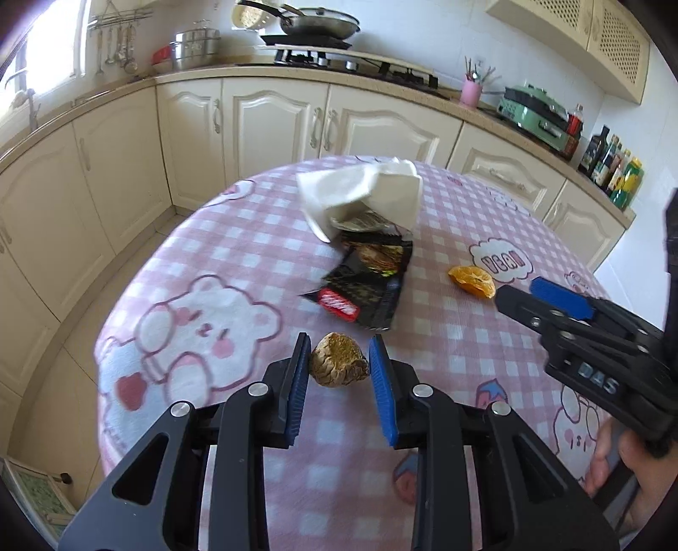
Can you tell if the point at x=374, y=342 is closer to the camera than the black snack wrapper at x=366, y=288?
yes
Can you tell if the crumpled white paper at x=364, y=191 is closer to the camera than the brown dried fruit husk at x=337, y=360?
no
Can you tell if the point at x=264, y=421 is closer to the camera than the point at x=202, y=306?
yes
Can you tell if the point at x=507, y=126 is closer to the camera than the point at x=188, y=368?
no
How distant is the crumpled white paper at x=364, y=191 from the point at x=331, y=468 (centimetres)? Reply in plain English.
The segment joining the point at x=331, y=468 and the crumpled white paper at x=364, y=191 has a length of 15 cm.
